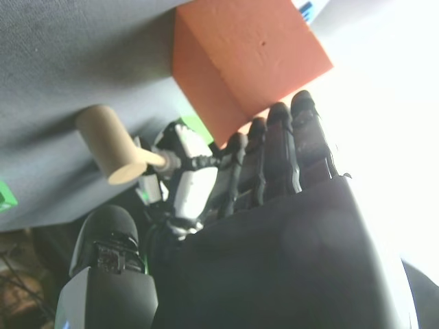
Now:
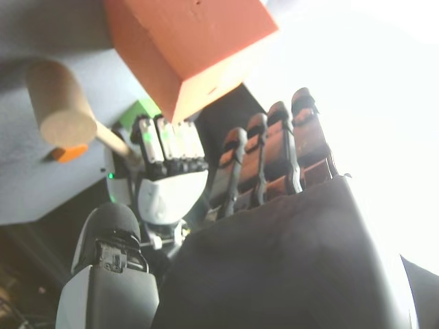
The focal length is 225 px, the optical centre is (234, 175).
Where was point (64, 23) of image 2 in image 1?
[139, 58]
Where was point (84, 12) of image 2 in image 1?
[157, 48]
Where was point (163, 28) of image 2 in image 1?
[233, 69]
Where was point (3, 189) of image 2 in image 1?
[54, 196]
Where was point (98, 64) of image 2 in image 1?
[157, 89]
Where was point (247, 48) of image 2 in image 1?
[305, 84]
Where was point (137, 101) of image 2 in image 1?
[180, 118]
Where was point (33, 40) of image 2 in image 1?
[111, 73]
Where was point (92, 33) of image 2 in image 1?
[159, 65]
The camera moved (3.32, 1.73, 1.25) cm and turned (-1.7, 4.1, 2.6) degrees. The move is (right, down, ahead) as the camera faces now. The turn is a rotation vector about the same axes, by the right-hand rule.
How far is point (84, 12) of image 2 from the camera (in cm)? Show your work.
In image 1: (157, 48)
Lens distortion: small
Without the rotation = (157, 48) rotated by (1.7, -4.1, -2.6) degrees = (131, 39)
Disparity in x = 131 - 84 = 47 px
Pixels from centre = 131 - 234 = -103 px
Depth = (focal length * move right - pixels from centre * move ahead) / disparity = (225 * 3.32 - (-103) * 1.25) / 47 = (747 - (-128.75)) / 47 = 875.75 / 47 = 18.6 cm
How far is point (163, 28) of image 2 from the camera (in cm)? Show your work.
In image 1: (233, 69)
Lens distortion: small
Without the rotation = (233, 69) rotated by (1.7, -4.1, -2.6) degrees = (212, 61)
Disparity in x = 212 - 163 = 49 px
Pixels from centre = 212 - 234 = -22 px
Depth = (focal length * move right - pixels from centre * move ahead) / disparity = (225 * 3.32 - (-22) * 1.25) / 49 = (747 - (-27.5)) / 49 = 774.5 / 49 = 15.8 cm
